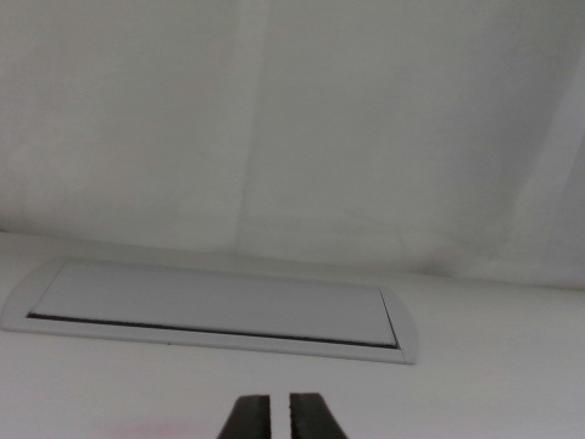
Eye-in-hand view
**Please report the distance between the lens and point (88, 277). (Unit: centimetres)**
49.2 cm.

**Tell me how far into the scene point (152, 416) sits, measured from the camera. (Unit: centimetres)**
34.9 cm.

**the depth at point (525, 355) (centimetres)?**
45.9 cm.

